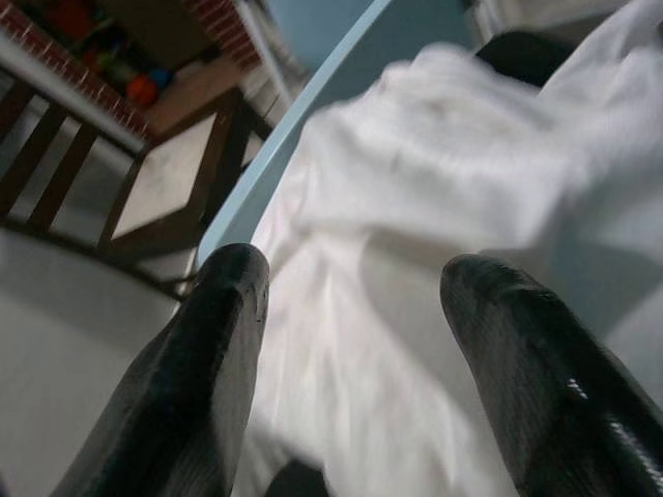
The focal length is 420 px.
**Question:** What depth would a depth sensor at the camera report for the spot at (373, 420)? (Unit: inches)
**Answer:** About 5.0 inches

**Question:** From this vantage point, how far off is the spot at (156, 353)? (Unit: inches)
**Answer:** About 2.5 inches

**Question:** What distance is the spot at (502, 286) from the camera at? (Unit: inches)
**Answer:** About 3.1 inches

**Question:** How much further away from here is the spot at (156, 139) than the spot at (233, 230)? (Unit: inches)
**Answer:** About 27.6 inches

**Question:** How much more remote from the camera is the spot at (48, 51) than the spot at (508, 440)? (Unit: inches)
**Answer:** About 37.9 inches

